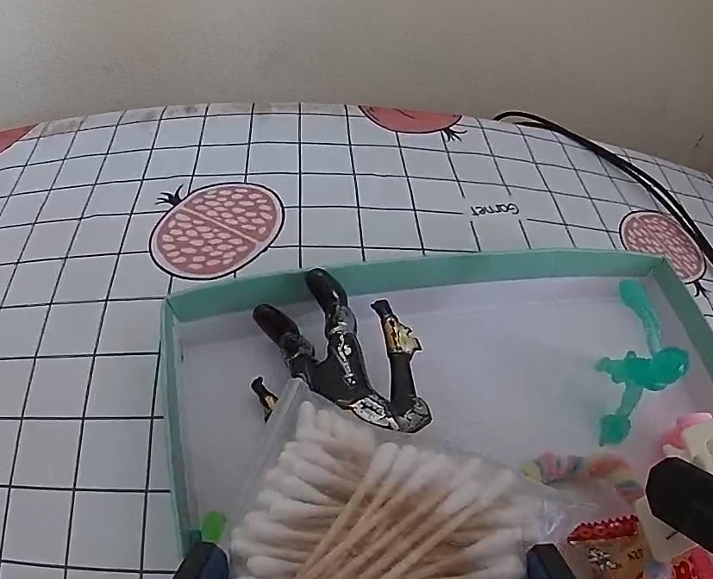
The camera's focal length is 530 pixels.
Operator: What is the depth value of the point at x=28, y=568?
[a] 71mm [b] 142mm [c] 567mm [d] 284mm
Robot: [b] 142mm
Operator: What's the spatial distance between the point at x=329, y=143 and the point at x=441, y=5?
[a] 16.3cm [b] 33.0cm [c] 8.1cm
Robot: [a] 16.3cm
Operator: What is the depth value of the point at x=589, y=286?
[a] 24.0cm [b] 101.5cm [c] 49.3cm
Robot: [a] 24.0cm
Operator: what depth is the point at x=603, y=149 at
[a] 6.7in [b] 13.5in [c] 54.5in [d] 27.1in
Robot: [b] 13.5in
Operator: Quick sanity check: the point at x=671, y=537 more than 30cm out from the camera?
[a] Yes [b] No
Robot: [b] No
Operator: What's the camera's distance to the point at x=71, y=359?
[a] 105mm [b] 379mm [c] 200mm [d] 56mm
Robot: [c] 200mm
